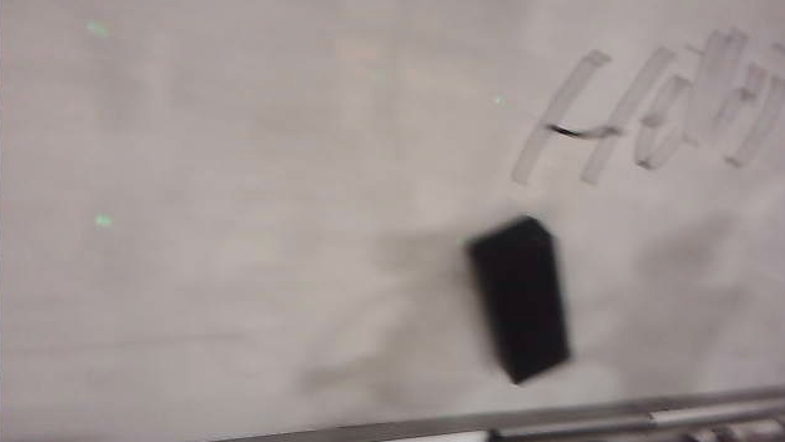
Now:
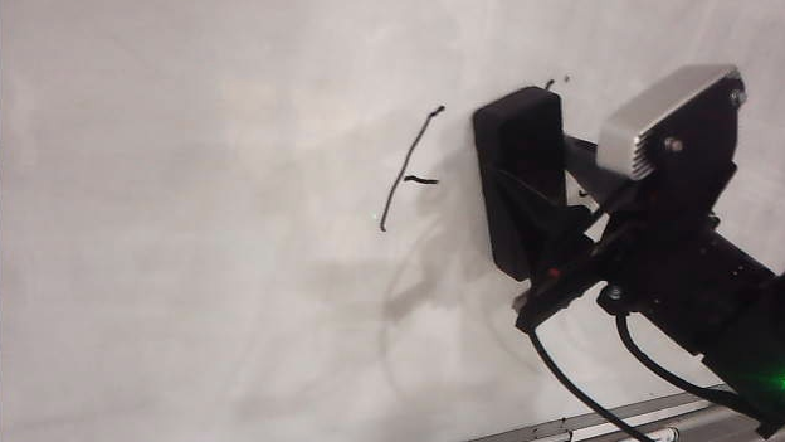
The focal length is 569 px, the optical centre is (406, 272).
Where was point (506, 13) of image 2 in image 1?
out of view
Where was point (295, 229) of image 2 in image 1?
[423, 171]
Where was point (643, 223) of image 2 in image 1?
moved
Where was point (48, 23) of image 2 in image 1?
out of view
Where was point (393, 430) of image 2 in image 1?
[489, 386]
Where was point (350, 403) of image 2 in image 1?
[452, 354]
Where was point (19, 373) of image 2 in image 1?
[159, 287]
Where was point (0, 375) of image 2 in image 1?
[142, 288]
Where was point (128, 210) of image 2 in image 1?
[272, 138]
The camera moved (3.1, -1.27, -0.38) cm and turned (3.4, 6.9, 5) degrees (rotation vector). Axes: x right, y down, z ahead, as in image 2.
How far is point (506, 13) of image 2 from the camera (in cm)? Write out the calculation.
In image 1: out of view, so can't triangulate
Depth ≈ 33.0 cm
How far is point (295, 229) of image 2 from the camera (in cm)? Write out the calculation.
In image 1: (423, 171)
Lens distortion: small
With the camera's turn undone = (423, 171) rotated by (-3.4, -6.9, -5) degrees = (347, 207)
Shift in x = 347 − 295 = 52 px
Pixels from centre = 347 − 406 = -59 px
Depth = (focal length × move right − pixels from centre × move ahead) / shift = (569 × 3.1 − (-59) × (-0.38)) / 52 = (1763.9 − 22.42) / 52 = 1741.48 / 52 = 33.5 cm
